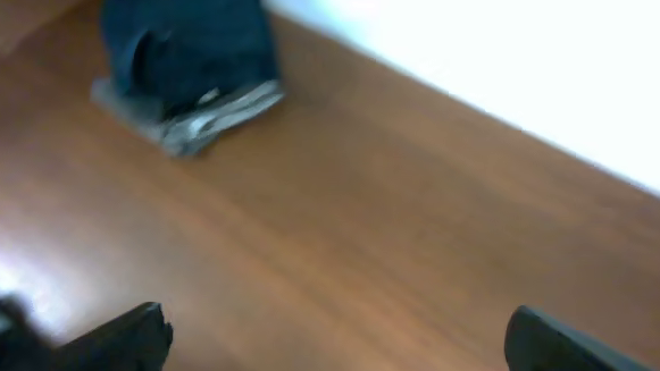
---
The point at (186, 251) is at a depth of 22.3 inches.
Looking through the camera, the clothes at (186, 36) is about 22.1 inches away.
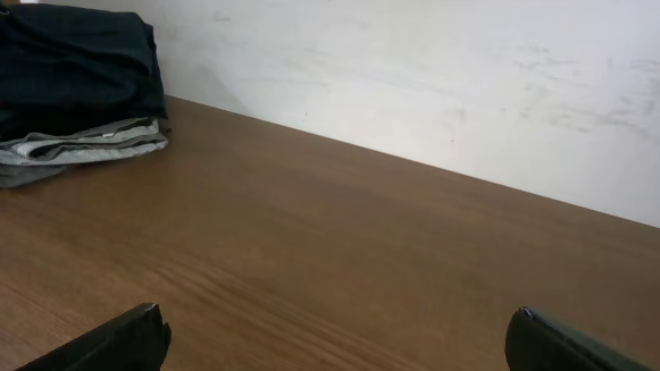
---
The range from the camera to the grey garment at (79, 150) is 19.1 inches.
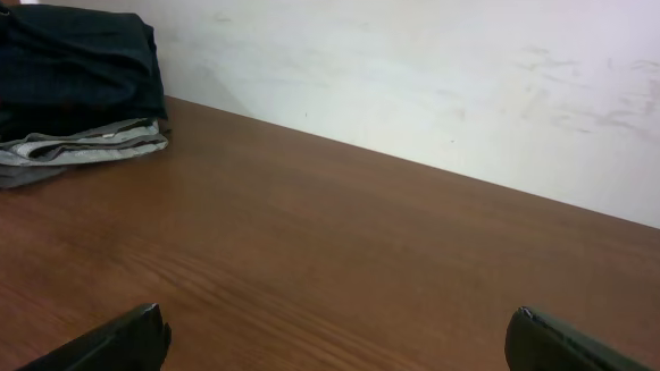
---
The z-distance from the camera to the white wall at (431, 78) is 22.3 inches.
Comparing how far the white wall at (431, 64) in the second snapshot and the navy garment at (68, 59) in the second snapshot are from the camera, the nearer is the navy garment.
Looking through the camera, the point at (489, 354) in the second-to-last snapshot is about 11.8 inches away.
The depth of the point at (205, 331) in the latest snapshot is 11.5 inches.
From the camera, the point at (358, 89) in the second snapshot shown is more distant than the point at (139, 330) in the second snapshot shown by 21.3 inches.
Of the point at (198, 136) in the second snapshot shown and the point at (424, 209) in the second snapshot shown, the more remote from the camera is the point at (198, 136) in the second snapshot shown.
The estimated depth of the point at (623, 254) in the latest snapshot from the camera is 17.8 inches.
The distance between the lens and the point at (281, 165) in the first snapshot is 25.2 inches.
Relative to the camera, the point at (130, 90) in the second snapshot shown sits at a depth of 19.6 inches.
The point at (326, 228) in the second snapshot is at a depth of 17.1 inches.
